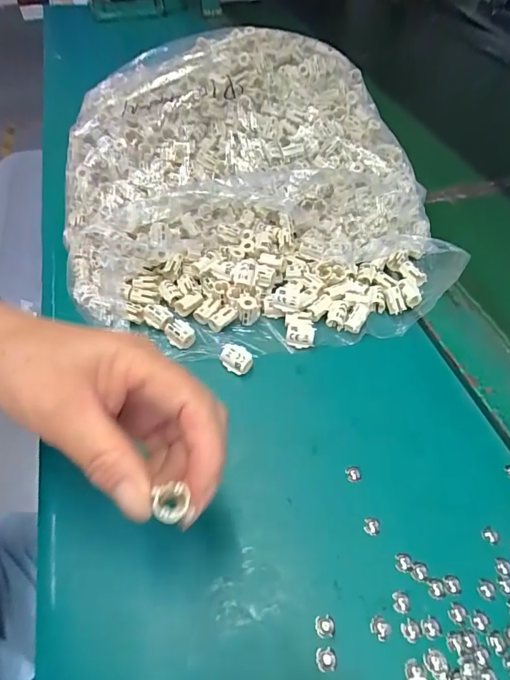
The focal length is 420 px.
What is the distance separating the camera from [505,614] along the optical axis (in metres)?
0.228

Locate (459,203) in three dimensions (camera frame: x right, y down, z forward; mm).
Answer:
(232, -154, 475)

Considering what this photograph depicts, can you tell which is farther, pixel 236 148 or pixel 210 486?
pixel 236 148

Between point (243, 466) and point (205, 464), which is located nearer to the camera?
point (205, 464)

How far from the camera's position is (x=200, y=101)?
16.34 inches

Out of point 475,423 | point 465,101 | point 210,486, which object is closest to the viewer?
point 210,486

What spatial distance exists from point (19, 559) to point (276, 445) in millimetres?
264

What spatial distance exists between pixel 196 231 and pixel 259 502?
0.799 ft

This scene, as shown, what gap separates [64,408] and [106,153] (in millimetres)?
318

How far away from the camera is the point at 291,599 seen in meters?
0.229

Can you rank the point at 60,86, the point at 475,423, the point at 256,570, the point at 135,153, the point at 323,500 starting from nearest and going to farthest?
the point at 256,570
the point at 323,500
the point at 475,423
the point at 135,153
the point at 60,86

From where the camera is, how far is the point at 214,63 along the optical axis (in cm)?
45.0

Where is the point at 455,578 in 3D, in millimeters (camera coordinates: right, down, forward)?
(113, 135, 237)

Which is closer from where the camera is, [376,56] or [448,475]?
[448,475]

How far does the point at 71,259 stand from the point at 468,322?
0.343 meters

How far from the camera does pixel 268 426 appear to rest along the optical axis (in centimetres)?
29.2

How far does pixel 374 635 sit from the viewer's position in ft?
0.721

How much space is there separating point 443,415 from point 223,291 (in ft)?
0.632

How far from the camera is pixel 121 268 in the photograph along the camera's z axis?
35.6cm

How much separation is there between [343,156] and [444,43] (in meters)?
0.666

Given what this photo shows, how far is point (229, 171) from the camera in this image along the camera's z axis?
40.6cm

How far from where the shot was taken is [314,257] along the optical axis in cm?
37.7

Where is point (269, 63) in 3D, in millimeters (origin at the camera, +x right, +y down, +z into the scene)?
(16, -303, 459)
